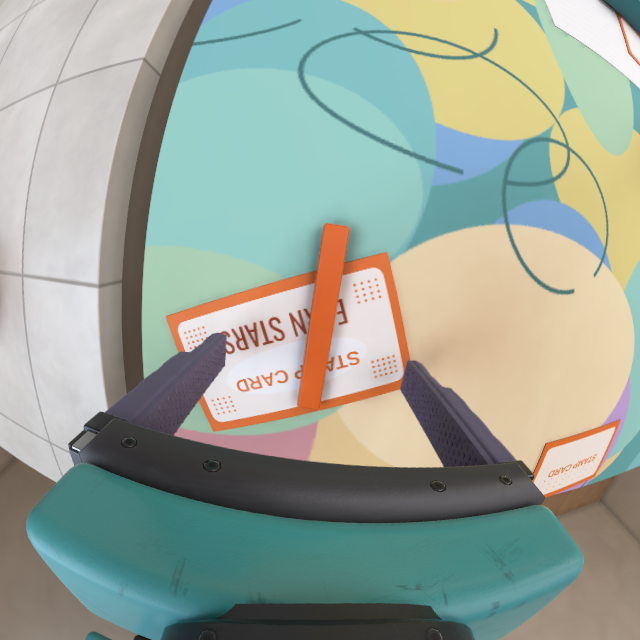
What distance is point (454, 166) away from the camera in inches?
7.66

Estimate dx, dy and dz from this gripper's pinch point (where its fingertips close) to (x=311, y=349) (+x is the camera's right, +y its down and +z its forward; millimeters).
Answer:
(-3, -9, 8)

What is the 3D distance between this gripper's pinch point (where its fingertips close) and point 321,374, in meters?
0.02

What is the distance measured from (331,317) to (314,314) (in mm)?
12

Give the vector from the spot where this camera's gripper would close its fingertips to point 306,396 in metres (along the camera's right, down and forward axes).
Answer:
(-0.008, 0.028, 0.017)

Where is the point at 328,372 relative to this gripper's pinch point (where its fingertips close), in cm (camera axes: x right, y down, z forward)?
(0.9, 1.0, 2.3)

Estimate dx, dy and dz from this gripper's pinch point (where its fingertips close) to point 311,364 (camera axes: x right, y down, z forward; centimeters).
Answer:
(-0.3, 0.2, 1.1)

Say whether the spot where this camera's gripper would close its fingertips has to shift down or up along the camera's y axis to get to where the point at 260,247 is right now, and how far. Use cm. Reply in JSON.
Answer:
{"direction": "up", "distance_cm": 8.3}

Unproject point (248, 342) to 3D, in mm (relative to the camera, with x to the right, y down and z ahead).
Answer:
(-55, 17, 223)

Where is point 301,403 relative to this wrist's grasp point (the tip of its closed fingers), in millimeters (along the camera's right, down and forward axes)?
(-12, 34, 18)

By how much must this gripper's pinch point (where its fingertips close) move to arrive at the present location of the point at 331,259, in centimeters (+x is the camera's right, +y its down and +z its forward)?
(1.1, -7.2, -0.6)

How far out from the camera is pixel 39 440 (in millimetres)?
256

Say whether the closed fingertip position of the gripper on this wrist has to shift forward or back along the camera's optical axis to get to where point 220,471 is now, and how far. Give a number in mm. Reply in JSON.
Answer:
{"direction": "back", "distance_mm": 144}

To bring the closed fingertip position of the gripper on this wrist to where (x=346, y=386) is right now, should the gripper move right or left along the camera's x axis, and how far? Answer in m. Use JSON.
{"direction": "right", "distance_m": 0.024}

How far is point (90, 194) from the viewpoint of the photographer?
19.3 centimetres

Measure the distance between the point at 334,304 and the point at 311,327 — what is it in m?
0.02

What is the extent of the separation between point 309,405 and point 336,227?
134mm

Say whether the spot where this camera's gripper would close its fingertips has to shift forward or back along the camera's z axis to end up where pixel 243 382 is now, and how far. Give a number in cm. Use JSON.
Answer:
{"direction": "forward", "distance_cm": 2.4}

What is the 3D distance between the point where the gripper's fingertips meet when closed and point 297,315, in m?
0.04

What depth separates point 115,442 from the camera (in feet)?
0.20
